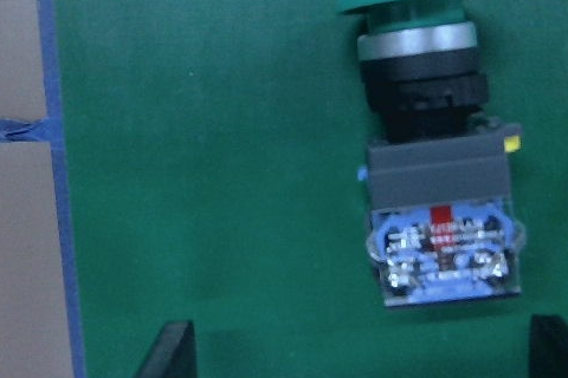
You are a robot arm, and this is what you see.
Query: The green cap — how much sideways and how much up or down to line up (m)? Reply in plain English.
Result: Correction is 0.011 m right and 0.092 m up.
